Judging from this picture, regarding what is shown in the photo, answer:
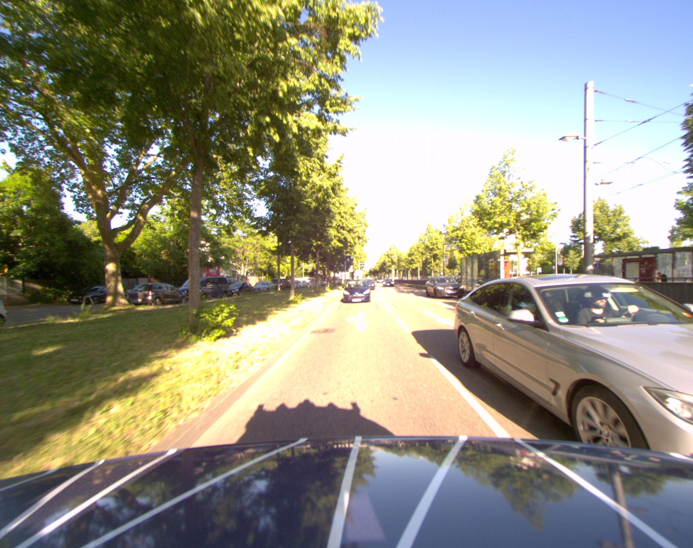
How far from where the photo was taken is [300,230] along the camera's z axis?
608 inches

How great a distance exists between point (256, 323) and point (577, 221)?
93.0 ft

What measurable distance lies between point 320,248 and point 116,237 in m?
16.3

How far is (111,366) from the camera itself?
18.3ft

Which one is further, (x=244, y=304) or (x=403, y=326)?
(x=244, y=304)

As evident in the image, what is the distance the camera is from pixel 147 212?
16.0 m

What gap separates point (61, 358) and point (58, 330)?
13.5 ft

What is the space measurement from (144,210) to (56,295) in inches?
641

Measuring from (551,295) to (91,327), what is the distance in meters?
12.2

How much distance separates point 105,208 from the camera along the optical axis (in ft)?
50.0

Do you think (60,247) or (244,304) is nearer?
(244,304)

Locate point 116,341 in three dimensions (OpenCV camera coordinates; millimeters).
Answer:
(-5541, 1648, 7730)

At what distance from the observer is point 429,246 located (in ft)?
122

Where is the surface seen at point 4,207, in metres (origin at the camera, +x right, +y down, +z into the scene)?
(-23.17, -4.46, 22.26)

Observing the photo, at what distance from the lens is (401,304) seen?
1779 centimetres

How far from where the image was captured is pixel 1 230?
884 inches

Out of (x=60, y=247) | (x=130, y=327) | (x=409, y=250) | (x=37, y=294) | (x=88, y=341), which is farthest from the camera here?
(x=409, y=250)

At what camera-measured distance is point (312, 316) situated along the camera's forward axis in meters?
12.9

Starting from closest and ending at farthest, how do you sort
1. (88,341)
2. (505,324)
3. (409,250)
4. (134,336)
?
(505,324) < (88,341) < (134,336) < (409,250)

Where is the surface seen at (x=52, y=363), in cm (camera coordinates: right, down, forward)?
(-543, 166, 596)

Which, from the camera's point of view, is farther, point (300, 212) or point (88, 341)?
point (300, 212)

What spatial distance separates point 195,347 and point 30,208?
27.5 meters

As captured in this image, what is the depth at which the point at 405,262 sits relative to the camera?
56.4m
